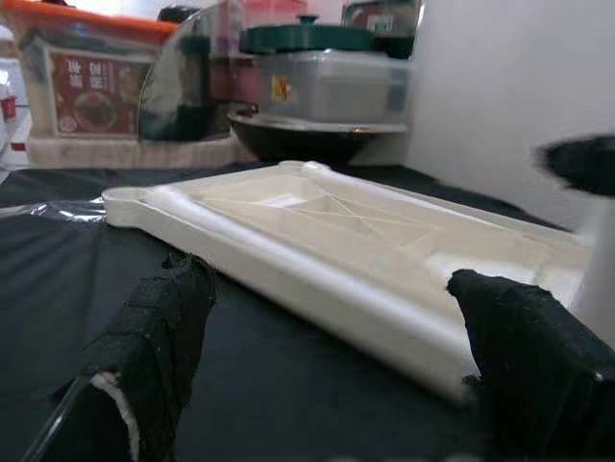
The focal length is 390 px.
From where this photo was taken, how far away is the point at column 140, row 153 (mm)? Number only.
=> 933
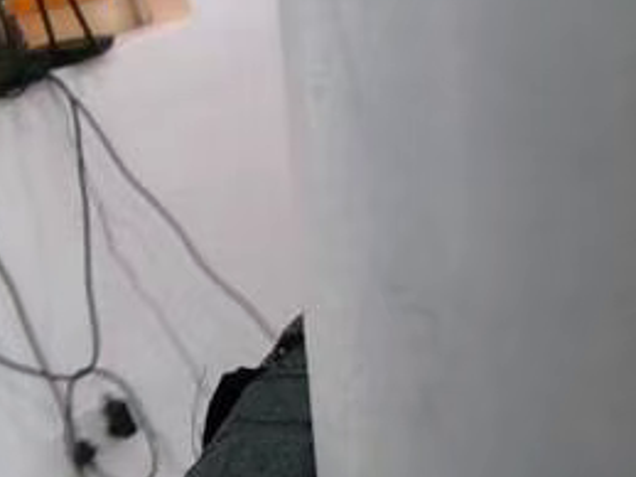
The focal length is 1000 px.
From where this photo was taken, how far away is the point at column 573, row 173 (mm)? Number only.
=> 51
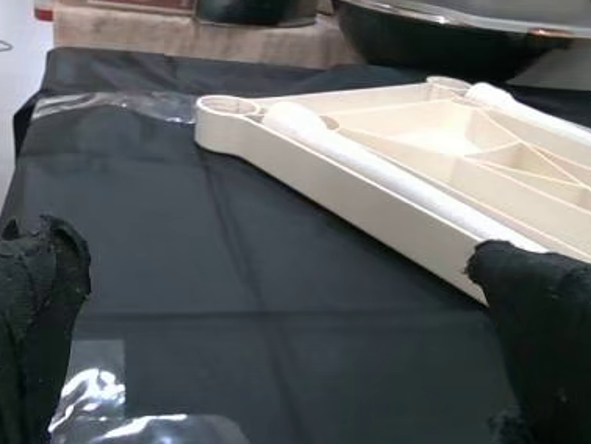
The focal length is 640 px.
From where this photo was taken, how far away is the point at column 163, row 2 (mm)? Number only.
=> 1008
